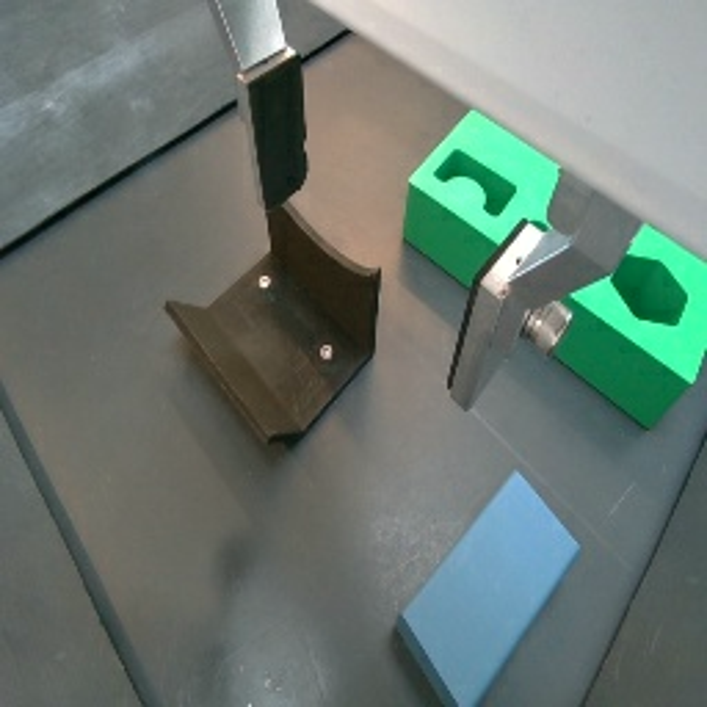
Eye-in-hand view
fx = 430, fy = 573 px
Please tell me the depth of the fixture at (277,332) as seen from the camera.
=> about 34.5 centimeters
Can you tell how far the spot at (189,233) is from the camera?
=> about 40.1 centimeters
Estimate the camera's range to the block at (492,595).
=> about 23.8 centimeters
What's the depth of the board at (484,194) in this frame?
=> about 38.3 centimeters
Of the spot at (189,23) and the spot at (631,324), which lies nearer to the camera?
=> the spot at (631,324)
What depth would a depth sensor at the camera report for the spot at (310,252)?
=> about 32.8 centimeters
